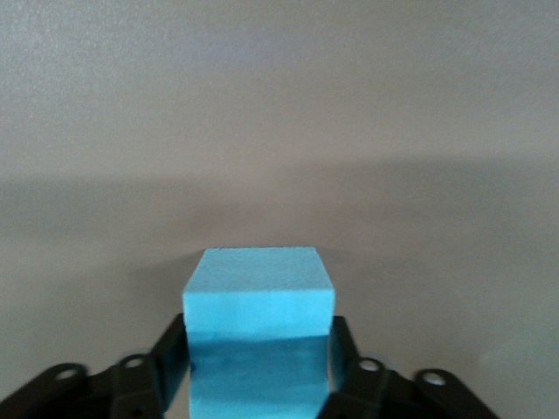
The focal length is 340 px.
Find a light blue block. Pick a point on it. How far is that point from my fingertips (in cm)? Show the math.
Where the fingertips would meet: at (260, 341), depth ≈ 16.4 cm
Light blue block: at (258, 303), depth ≈ 13.9 cm
Forward = object depth - fingertip depth = 13.9 - 16.4 = -2.5 cm
Right of the fingertips ≈ 0.1 cm
Down from the fingertips ≈ -2.5 cm
Total distance = sqrt(forward^2 + right^2 + down^2) = sqrt((-2.5)^2 + 0.1^2 + (-2.5)^2) = 3.5 cm
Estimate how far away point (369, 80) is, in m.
0.158
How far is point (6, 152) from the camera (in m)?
0.160
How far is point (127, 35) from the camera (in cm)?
14.8
